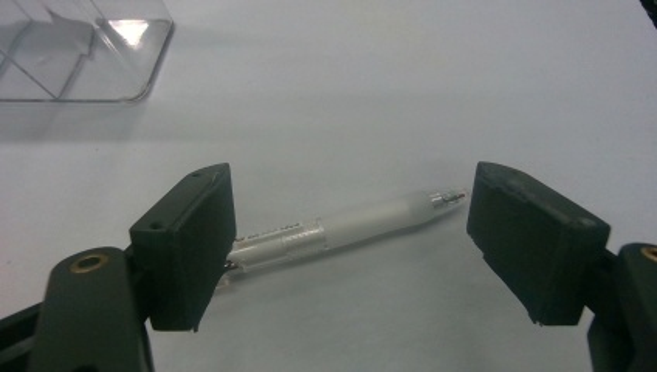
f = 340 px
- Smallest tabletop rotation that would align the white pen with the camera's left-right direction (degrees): 14
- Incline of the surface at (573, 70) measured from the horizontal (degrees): 0
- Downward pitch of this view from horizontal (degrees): 63
